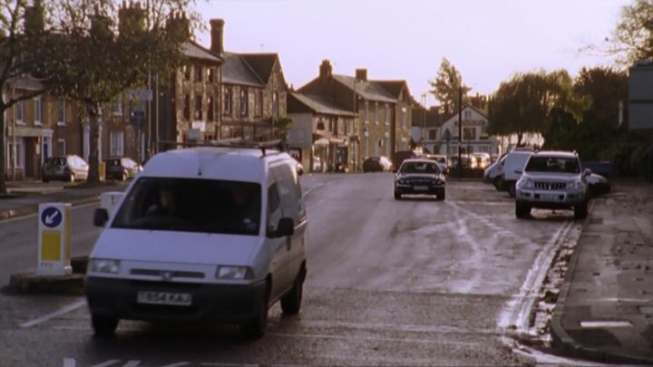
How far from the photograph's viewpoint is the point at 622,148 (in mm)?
65562

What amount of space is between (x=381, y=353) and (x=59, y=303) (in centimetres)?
513

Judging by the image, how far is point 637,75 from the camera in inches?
545

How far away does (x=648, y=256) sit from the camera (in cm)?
2362

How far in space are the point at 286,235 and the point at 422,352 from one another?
2.01m

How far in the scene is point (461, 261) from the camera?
23.4 m

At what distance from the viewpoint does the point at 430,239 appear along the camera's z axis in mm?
28062

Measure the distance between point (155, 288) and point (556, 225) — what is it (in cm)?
2214

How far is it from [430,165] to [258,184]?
1273 inches

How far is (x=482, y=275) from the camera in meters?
20.9

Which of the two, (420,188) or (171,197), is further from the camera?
(420,188)

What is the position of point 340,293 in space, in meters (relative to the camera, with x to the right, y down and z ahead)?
(0.20, 1.56, 17.98)

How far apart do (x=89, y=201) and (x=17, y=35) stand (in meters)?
6.01

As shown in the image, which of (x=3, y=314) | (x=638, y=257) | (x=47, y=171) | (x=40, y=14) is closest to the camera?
(x=3, y=314)

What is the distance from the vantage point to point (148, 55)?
149 ft

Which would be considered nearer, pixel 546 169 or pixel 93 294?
pixel 93 294

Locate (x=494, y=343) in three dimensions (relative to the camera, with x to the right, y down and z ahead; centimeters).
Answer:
(178, 170, 1345)

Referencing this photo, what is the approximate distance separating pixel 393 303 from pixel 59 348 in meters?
5.93

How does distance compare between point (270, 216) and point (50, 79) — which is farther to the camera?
point (50, 79)

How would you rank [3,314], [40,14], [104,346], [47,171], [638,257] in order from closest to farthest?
[104,346] < [3,314] < [638,257] < [40,14] < [47,171]

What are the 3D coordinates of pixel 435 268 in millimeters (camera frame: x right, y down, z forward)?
(1895, 1478, 22000)

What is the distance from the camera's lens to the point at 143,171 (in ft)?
45.8

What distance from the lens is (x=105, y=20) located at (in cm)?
4406
